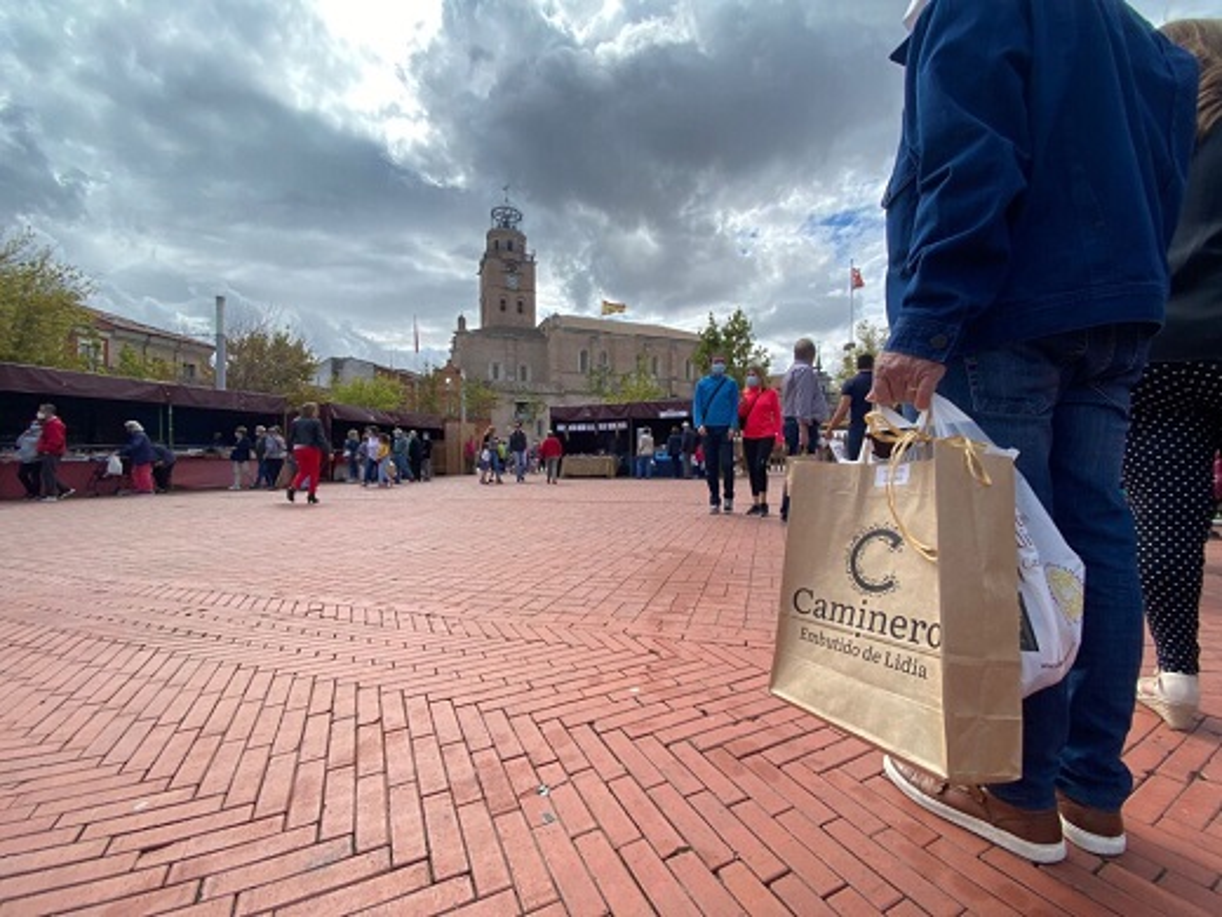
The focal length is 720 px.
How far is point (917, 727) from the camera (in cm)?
92.4
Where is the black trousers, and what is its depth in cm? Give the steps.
Position in the image: (1173, 499)
Edges: (1171, 671), (1176, 363)
Size in pixels = sqrt((1176 - 1171)**2 + (671 - 363)**2) = 308 px
Physical size ~ 60.7 cm
Distance = focal length * physical size / size in pixels = 720 * 60.7 / 308 = 141.9 cm
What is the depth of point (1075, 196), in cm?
102.9
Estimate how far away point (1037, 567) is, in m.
0.931
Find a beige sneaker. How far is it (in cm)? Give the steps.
Position in the image: (983, 812)
Edges: (884, 770), (1063, 849)
Size in pixels = sqrt((1063 - 884)**2 + (849 - 770)**2) = 196 px
Physical size ~ 29.6 cm
Distance = focal length * physical size / size in pixels = 720 * 29.6 / 196 = 108.7 cm
